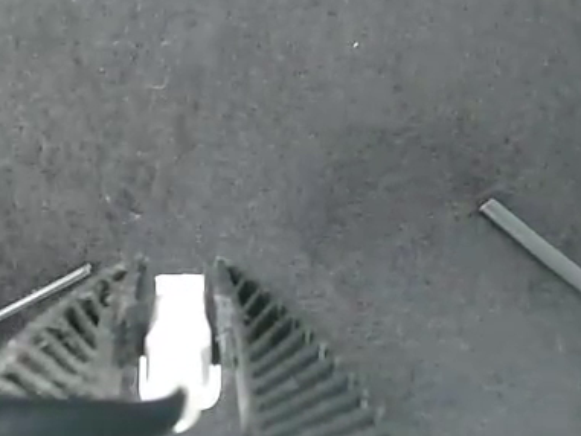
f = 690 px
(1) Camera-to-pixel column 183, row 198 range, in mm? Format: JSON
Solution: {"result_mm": 180}
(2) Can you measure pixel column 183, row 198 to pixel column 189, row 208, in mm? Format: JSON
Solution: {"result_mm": 3}
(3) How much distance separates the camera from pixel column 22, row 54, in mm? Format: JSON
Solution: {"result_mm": 172}
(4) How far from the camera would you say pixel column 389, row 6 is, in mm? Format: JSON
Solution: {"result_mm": 176}
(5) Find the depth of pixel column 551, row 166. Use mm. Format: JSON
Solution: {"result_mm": 184}
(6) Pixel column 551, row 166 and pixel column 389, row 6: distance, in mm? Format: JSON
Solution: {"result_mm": 58}
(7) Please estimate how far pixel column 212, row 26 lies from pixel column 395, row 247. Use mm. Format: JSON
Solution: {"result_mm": 75}
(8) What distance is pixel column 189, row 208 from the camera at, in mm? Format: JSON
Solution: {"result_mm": 181}
